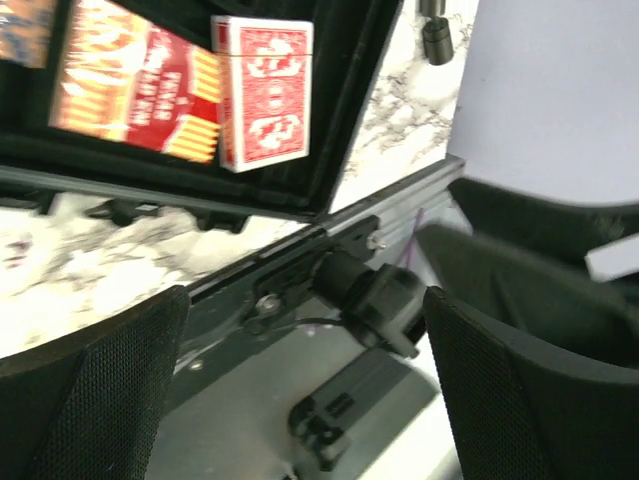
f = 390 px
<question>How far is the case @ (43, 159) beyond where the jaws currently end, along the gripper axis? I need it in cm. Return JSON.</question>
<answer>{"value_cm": 6.7}</answer>
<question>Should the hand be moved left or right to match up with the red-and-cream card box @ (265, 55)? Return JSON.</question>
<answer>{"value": "left"}</answer>
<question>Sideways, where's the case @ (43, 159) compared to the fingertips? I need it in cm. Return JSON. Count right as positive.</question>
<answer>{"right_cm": -12.5}</answer>
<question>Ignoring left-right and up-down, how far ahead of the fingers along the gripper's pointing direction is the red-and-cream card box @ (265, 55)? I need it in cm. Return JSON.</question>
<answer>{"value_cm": 16.2}</answer>
